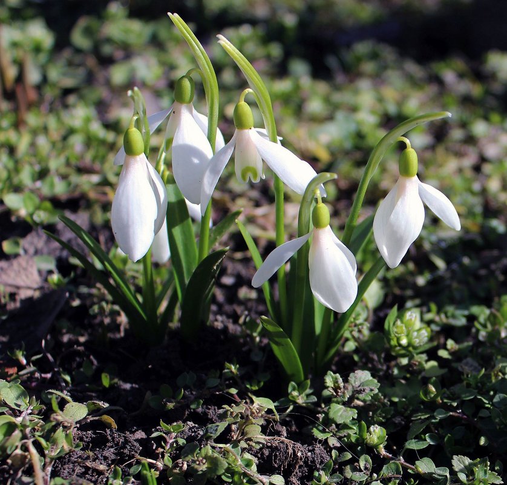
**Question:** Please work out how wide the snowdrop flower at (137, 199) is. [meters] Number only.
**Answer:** 0.018

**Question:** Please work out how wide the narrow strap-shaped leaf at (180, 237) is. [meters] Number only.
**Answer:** 0.010

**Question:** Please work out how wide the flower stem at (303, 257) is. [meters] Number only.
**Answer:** 0.003

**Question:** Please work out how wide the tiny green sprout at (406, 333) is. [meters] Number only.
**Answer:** 0.019

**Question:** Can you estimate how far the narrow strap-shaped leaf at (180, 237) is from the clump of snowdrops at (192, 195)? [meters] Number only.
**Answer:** 0.043

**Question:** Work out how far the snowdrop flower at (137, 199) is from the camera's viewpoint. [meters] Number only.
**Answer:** 0.291

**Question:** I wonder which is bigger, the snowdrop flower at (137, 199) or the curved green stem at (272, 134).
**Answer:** curved green stem

